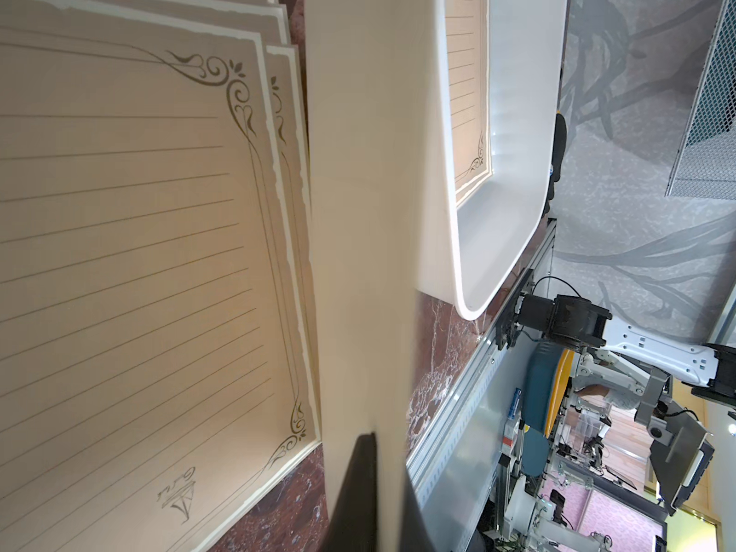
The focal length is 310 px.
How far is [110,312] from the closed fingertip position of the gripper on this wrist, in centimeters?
12.2

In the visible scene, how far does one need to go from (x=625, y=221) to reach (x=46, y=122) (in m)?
0.943

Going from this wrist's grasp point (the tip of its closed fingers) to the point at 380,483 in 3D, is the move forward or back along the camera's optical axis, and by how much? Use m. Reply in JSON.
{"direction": "back", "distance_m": 0.020}

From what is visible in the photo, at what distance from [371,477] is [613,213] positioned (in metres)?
0.891

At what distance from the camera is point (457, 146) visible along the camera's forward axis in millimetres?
319

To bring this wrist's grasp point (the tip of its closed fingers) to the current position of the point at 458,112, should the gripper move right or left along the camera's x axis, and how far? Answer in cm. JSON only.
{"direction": "right", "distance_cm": 8.9}

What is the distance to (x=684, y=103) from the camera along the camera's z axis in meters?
0.564

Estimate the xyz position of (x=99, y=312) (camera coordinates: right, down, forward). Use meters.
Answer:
(-0.110, 0.014, 0.130)

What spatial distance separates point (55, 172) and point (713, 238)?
98.5 cm

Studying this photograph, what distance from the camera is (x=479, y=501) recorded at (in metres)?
0.749

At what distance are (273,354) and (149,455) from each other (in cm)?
7.4

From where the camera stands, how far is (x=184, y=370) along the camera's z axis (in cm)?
16.1

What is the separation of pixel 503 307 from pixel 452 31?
1.484ft

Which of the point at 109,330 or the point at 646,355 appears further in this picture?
the point at 646,355

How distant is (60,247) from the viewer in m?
0.118

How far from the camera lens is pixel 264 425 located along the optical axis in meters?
0.207

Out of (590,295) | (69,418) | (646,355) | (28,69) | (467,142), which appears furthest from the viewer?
(590,295)

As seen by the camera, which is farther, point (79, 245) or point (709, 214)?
point (709, 214)

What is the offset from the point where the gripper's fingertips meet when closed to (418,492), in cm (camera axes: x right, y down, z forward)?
(7.0, 23.8, 34.3)

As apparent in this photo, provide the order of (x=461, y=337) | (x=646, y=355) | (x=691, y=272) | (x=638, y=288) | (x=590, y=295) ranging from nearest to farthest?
(x=461, y=337), (x=646, y=355), (x=691, y=272), (x=638, y=288), (x=590, y=295)

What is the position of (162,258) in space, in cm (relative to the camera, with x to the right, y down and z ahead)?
(-9.3, -0.7, 14.3)

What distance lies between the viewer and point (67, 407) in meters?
0.129

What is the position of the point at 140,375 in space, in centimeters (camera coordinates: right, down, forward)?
(-10.4, 4.3, 14.6)

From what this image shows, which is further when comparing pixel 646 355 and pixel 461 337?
pixel 646 355

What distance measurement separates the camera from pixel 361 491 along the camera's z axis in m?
0.071

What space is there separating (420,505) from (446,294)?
1.210 feet

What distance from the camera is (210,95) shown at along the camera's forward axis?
0.144 m
